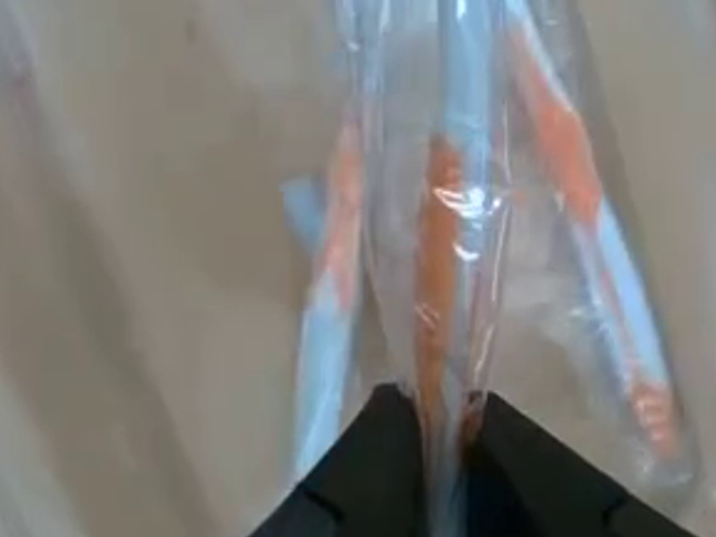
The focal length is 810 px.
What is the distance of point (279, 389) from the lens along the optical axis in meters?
0.22

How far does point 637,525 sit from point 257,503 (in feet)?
0.58

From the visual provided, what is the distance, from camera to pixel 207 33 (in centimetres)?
20.7

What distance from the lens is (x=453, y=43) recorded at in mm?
214

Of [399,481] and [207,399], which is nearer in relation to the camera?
[399,481]

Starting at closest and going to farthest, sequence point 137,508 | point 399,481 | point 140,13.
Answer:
point 399,481, point 140,13, point 137,508

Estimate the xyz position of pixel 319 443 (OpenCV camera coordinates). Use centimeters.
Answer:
(-1.1, 4.9, 22.7)

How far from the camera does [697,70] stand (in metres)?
0.23

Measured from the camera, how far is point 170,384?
22.0cm

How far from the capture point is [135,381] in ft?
0.72

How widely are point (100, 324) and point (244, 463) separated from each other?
0.06 m

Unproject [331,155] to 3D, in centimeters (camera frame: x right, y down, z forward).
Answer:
(-0.7, -3.0, 21.6)

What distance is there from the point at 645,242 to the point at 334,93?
9.8 cm

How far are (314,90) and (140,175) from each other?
50 millimetres

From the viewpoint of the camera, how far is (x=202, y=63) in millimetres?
208

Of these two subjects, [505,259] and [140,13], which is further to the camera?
[505,259]

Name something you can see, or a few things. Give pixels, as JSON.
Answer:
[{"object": "clear wrapper", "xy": [443, 130]}]

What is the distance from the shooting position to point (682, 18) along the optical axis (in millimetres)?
222
